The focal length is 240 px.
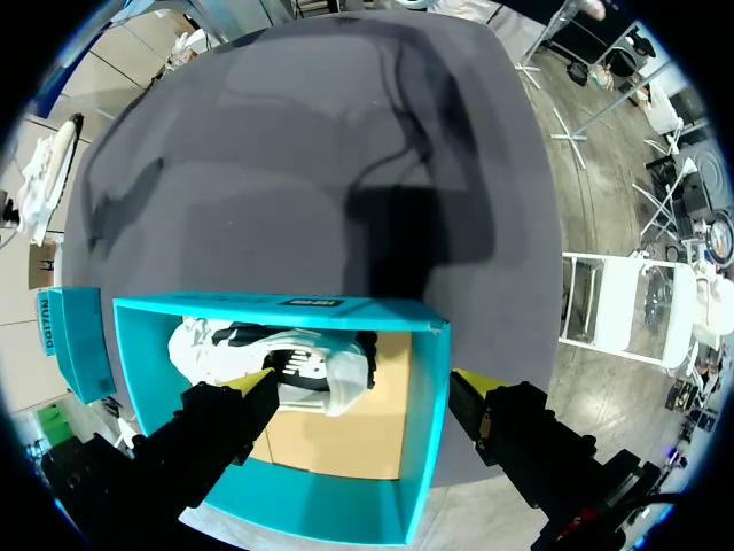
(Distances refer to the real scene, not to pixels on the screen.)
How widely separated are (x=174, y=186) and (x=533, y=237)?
0.597 metres

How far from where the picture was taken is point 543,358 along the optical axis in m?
0.280

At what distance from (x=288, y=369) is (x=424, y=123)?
0.368 meters

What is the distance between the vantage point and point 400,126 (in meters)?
0.289

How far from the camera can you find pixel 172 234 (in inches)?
12.44

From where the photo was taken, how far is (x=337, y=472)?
0.967 feet

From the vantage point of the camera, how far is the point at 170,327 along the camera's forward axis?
11.13 inches

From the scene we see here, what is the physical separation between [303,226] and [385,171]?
0.422 ft

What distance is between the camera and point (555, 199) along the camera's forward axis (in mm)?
275

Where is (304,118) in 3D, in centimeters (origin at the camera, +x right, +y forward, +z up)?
(-9.1, 29.7, 24.3)

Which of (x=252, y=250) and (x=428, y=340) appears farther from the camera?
(x=252, y=250)

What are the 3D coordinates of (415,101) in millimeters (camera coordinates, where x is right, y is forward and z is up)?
(76, 287, 270)

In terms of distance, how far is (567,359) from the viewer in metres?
1.007

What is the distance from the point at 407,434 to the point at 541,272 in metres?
0.290

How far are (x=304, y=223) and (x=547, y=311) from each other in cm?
36.5

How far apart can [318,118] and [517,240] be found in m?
0.334

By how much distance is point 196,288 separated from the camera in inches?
12.31

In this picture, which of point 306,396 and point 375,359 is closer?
point 306,396

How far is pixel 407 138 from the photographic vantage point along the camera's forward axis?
0.948 feet

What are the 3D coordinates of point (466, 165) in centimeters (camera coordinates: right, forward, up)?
(13.8, 28.5, 15.7)

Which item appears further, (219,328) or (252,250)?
(252,250)

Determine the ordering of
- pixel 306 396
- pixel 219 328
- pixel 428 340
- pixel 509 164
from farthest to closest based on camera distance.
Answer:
pixel 509 164 → pixel 219 328 → pixel 306 396 → pixel 428 340

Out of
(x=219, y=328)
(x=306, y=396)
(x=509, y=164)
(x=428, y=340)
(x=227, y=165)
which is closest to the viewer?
(x=428, y=340)
